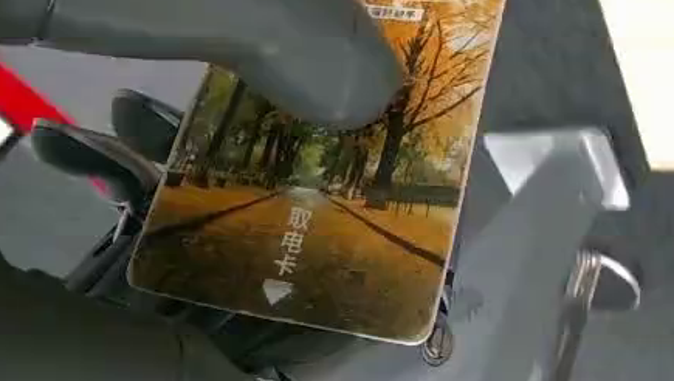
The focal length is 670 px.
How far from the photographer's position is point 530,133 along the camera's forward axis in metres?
1.75

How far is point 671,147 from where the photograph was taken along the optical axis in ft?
1.74

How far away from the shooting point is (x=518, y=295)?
4.788 ft

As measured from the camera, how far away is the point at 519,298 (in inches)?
57.61

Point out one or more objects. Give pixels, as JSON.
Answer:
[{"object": "hotel card", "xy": [332, 163]}]

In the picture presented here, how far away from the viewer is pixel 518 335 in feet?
4.70

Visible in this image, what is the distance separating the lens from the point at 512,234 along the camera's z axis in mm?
1557
